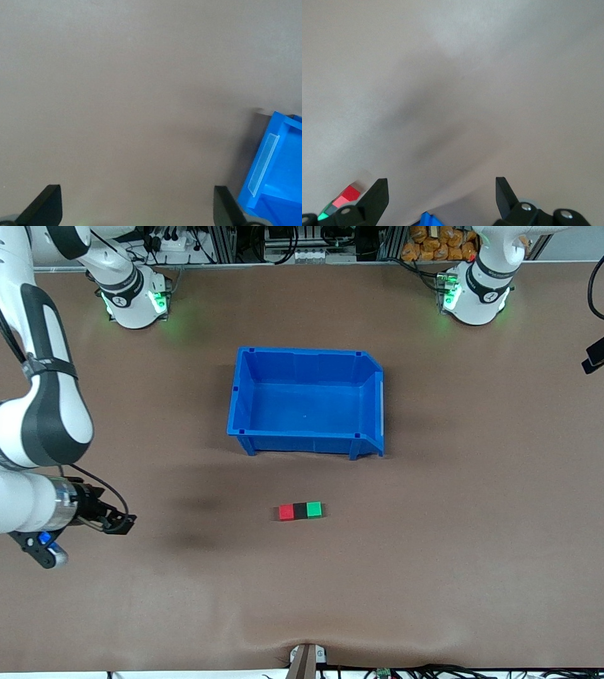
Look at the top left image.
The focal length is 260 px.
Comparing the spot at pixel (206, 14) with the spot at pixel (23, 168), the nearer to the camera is the spot at pixel (206, 14).
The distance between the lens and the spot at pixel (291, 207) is 65.0 cm.
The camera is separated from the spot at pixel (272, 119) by 60.4 cm.
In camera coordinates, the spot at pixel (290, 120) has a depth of 54.4 cm.
